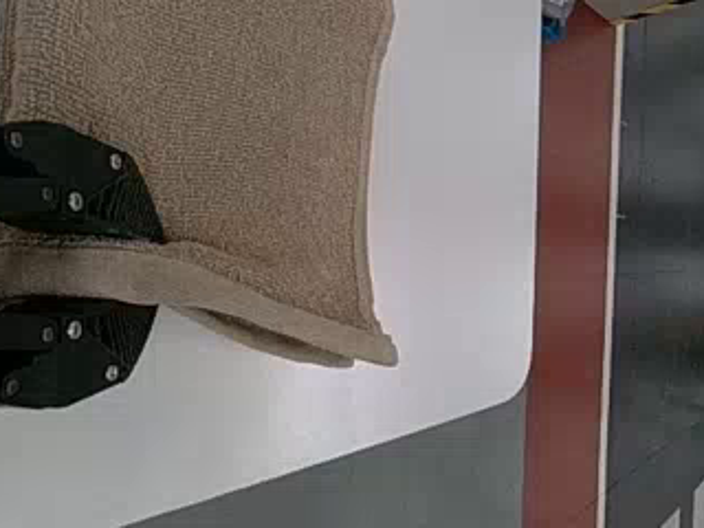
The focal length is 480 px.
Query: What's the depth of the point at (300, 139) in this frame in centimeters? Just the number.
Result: 24.9
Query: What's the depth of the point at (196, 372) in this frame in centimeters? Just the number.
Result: 22.4
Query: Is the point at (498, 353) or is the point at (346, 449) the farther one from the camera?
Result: point at (498, 353)
